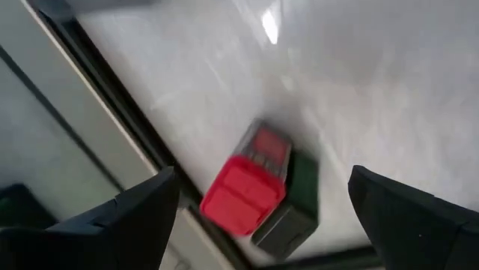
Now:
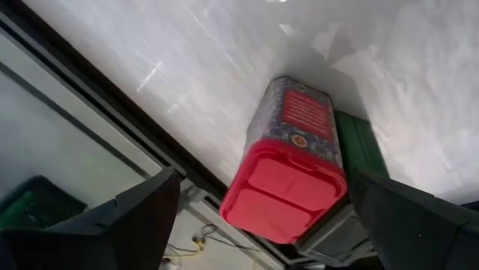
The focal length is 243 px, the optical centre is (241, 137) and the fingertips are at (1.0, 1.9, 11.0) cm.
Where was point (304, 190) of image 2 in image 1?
[257, 192]
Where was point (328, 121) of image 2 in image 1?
[284, 153]
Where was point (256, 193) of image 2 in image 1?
[226, 191]
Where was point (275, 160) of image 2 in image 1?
[241, 169]
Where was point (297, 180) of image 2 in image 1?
[253, 185]
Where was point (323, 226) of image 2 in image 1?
[268, 223]
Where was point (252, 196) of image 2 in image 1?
[224, 192]
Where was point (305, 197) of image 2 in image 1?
[257, 198]
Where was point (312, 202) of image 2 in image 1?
[261, 203]
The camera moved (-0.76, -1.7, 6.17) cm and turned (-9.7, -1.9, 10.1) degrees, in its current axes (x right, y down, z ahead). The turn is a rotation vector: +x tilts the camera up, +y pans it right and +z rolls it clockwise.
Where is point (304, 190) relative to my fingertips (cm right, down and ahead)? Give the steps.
Same point in image 1: (257, 192)
Lens distortion: small
Without the rotation = (257, 192) rotated by (9.7, 1.9, -10.1) degrees = (270, 146)
Shift in y = 146 - 190 = -44 px
Pixels from centre = 146 - 137 = 9 px
Depth = (focal length * move down - pixels from centre * move ahead) / shift = (243 * (-1.7) - 9 * 6.17) / (-44) = (-413.1 - 55.53) / (-44) = -468.63 / (-44) = 10.7 cm
Right of the camera = (x - centre x) * depth / focal length = (304 - 241) * 10.7 / 243 = 2.8 cm
Down from the camera = (y - centre y) * depth / focal length = (190 - 137) * 10.7 / 243 = 2.3 cm
From the fingertips = (right, down, depth) - fingertips = (2.8, 2.3, 10.7) - (1.0, 1.9, 11.0) = (1.8, 0.4, -0.3) cm
Between the fingers? yes
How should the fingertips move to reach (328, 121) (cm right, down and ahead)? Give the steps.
Same point in image 1: (284, 153)
Lens distortion: small
Without the rotation = (284, 153) rotated by (9.7, 1.9, -10.1) degrees = (291, 103)
Shift in x = 291 - 328 = -37 px
Pixels from centre = 291 - 241 = 50 px
Depth = (focal length * move right - pixels from centre * move ahead) / shift = (243 * (-0.76) - 50 * 6.17) / (-37) = (-184.68 - 308.5) / (-37) = -493.18 / (-37) = 13.3 cm
Right of the camera = (x - centre x) * depth / focal length = (328 - 241) * 13.3 / 243 = 4.8 cm
Down from the camera = (y - centre y) * depth / focal length = (121 - 137) * 13.3 / 243 = -0.9 cm
From the fingertips = (right, down, depth) - fingertips = (4.8, -0.9, 13.3) - (1.0, 1.9, 11.0) = (3.8, -2.8, 2.3) cm
Between the fingers? no
